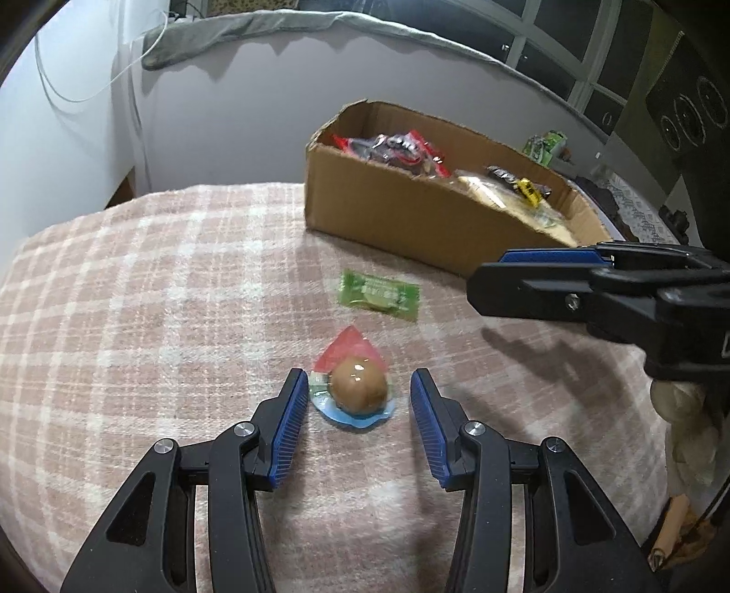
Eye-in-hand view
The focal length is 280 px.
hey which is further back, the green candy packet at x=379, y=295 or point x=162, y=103 point x=162, y=103
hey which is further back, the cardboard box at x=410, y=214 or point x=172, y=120 point x=172, y=120
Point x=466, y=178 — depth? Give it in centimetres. around 21.2 centimetres
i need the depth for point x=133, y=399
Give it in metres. around 0.101 metres
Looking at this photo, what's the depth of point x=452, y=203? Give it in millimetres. around 141 millimetres
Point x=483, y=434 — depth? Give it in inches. around 2.9 inches
